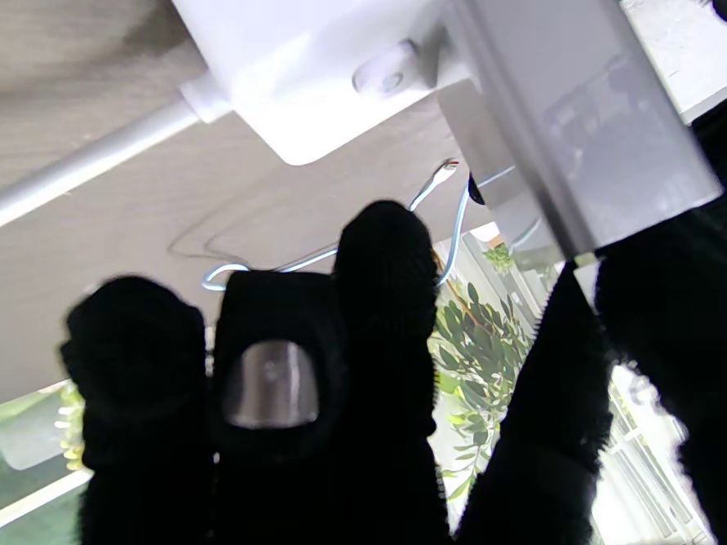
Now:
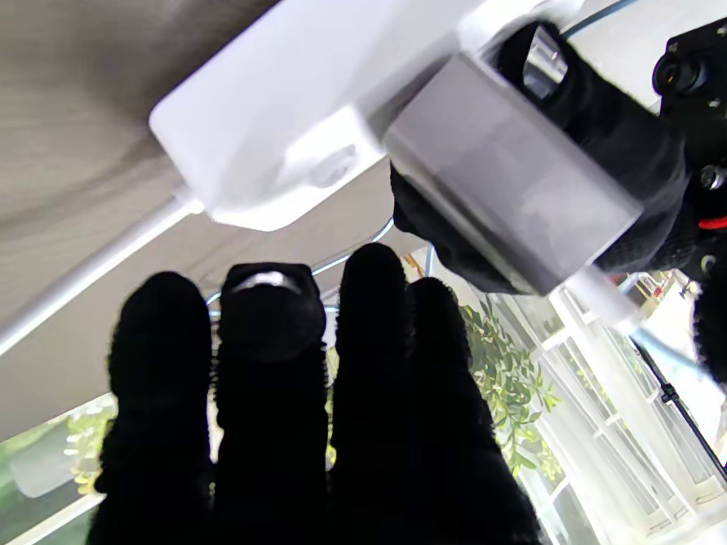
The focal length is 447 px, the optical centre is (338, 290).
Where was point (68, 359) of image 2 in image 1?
[54, 319]
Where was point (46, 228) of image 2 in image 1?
[6, 125]
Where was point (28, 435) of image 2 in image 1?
[18, 403]
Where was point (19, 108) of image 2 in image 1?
out of view
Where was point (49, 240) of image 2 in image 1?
[11, 145]
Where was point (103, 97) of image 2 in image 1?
out of view
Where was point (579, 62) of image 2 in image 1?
out of view
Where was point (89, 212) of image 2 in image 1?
[63, 111]
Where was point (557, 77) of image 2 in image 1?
out of view
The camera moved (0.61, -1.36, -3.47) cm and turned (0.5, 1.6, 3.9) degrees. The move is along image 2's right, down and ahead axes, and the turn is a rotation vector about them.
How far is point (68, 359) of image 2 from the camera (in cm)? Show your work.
In image 1: (54, 319)
Lens distortion: small
With the camera's turn undone = (54, 319) rotated by (-0.5, -1.6, -3.9) degrees = (39, 344)
Parallax in x = 39 - 68 = -29 px
Pixels from centre = 39 - 338 = -299 px
Depth = (focal length * move right - pixels from centre * move ahead) / parallax = (447 * 0.61 - (-299) * (-3.47)) / (-29) = (272.67 - 1037.53) / (-29) = -764.86 / (-29) = 26.4 cm
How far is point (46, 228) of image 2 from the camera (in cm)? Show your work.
In image 1: (6, 125)
Lens distortion: small
With the camera's turn undone = (6, 125) rotated by (-0.5, -1.6, -3.9) degrees = (-23, 150)
Parallax in y = 150 - 228 = -78 px
Pixels from centre = 150 - 290 = -140 px
Depth = (focal length * move down - pixels from centre * move ahead) / parallax = (447 * (-1.36) - (-140) * (-3.47)) / (-78) = (-607.92 - 485.8) / (-78) = -1093.72 / (-78) = 14.0 cm
